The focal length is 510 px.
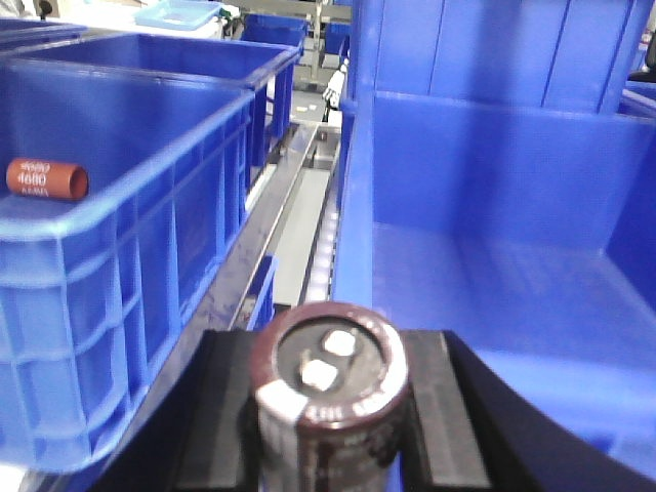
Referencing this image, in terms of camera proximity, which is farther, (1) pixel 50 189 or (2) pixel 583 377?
(1) pixel 50 189

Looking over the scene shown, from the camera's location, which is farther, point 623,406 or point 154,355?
point 154,355

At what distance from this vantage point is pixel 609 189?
0.582 metres

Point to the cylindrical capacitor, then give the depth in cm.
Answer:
[330,394], 8.3 cm

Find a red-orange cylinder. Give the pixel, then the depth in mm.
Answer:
[46, 179], 609 mm

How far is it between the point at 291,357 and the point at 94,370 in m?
0.258

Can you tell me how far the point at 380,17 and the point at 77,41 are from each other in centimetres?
51.4

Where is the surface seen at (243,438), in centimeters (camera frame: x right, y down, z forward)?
(-1.3, 3.3, 8.1)

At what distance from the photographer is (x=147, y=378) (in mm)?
364

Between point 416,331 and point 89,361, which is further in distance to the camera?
point 89,361

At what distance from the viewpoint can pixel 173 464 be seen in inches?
2.85

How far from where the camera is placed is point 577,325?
48.9 centimetres

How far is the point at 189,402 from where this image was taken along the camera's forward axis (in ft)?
0.284

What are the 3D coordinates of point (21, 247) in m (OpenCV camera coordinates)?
(-0.146, 0.009, 0.243)

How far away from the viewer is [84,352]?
0.945 feet

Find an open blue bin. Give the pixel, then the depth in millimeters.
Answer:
[492, 174], 595 millimeters

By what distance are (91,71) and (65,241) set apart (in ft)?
1.412

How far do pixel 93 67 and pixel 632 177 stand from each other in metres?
0.633

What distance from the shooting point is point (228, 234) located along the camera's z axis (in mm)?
564

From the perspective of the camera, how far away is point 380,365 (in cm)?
8.8
